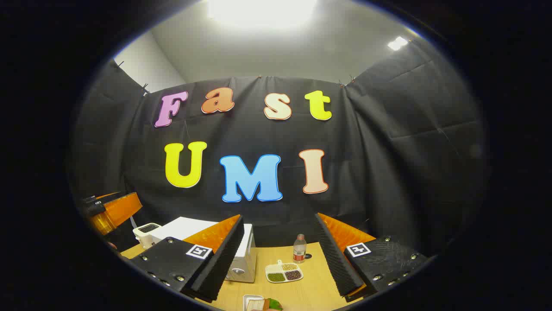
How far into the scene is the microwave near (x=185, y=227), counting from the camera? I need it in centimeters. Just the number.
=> 44.3
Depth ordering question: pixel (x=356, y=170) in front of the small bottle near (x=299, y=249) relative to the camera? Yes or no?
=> no
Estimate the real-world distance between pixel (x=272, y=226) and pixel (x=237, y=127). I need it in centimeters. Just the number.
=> 68.7
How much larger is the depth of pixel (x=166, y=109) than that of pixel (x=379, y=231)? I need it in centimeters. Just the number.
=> 10.8
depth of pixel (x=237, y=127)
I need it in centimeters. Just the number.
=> 77.3
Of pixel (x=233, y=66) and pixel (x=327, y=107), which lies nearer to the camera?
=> pixel (x=327, y=107)
